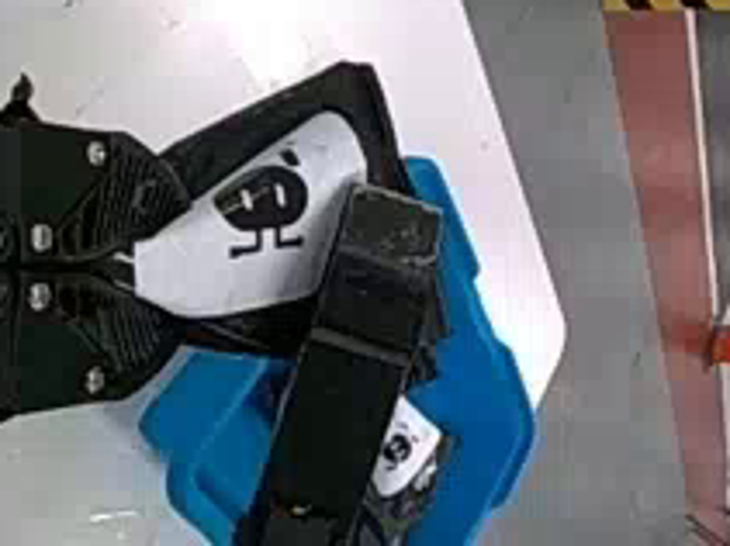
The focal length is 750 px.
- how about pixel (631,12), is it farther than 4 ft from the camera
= Yes
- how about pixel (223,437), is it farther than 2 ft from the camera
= No
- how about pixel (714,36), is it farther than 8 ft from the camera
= Yes
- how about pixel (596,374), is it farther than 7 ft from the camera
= Yes
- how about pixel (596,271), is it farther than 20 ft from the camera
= No
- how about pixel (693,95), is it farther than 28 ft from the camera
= No
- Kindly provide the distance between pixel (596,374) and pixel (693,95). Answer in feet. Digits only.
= 4.9
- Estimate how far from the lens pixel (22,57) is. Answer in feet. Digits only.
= 1.1
